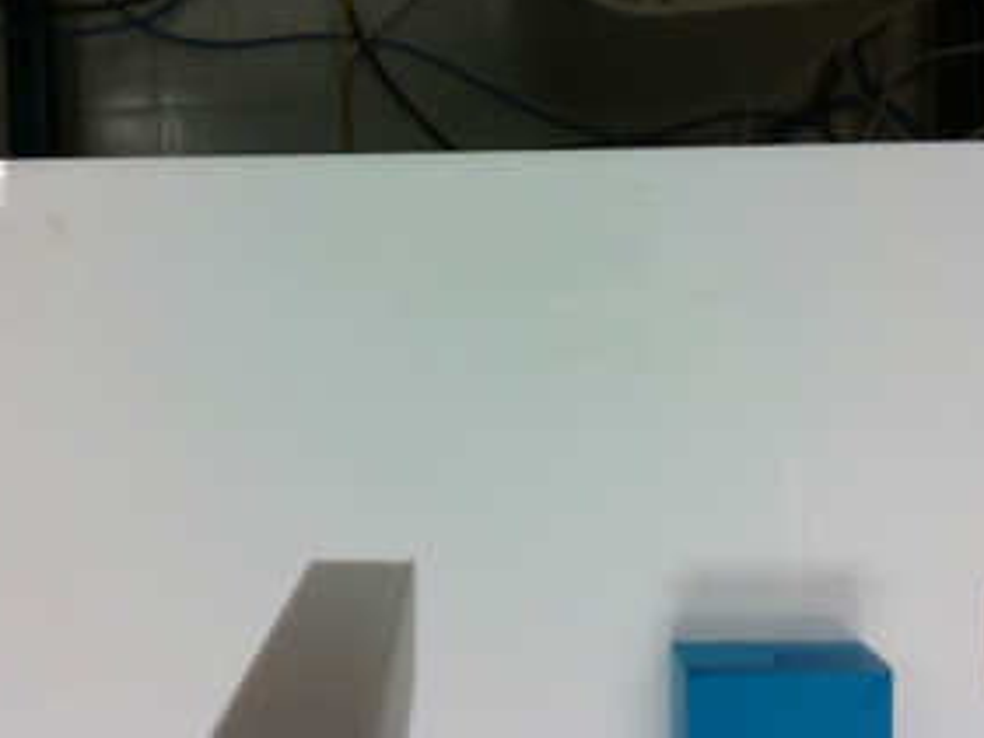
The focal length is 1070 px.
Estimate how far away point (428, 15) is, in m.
1.292
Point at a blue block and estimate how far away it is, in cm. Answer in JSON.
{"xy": [737, 690], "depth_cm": 37.6}
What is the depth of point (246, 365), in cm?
40.3
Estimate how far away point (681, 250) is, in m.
0.405
